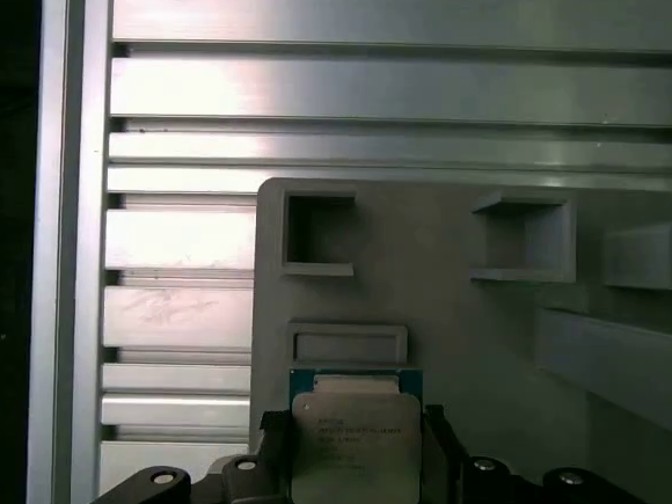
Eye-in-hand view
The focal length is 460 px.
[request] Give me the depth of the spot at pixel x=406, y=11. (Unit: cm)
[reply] Its depth is about 24.0 centimeters.
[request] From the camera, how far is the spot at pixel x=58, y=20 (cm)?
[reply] It's roughly 23.6 centimeters from the lens.
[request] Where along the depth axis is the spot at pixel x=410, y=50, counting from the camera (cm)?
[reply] Maybe 24.2 centimeters.
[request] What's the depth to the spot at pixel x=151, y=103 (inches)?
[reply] Depth: 9.3 inches.
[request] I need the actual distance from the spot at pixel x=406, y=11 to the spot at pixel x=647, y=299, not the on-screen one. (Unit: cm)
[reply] That's roughly 19.4 centimeters.
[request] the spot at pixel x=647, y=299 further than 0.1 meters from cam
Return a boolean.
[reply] true
